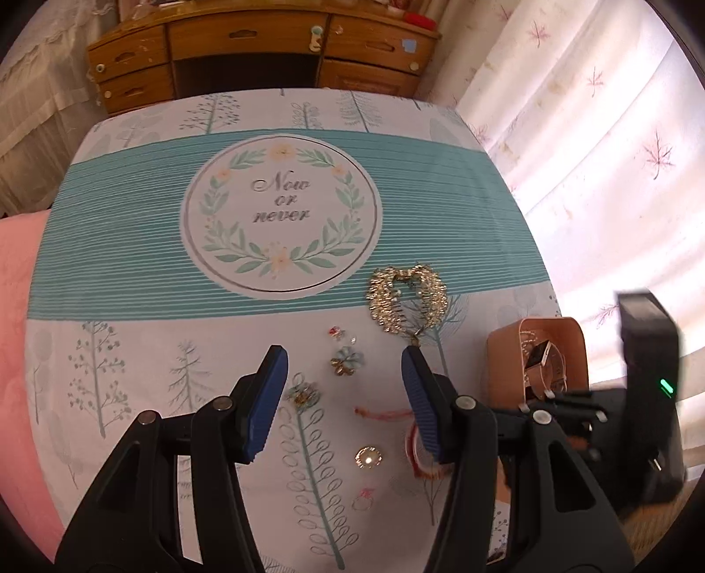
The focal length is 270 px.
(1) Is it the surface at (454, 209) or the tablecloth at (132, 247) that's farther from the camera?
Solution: The surface at (454, 209).
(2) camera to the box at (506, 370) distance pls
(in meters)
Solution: 0.206 m.
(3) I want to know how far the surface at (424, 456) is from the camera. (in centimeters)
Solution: 18.9 cm.
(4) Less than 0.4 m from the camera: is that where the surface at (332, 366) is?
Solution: Yes.
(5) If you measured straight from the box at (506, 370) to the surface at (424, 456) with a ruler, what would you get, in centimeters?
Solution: 10.7 cm.
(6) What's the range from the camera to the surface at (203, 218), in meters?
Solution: 0.233 m.
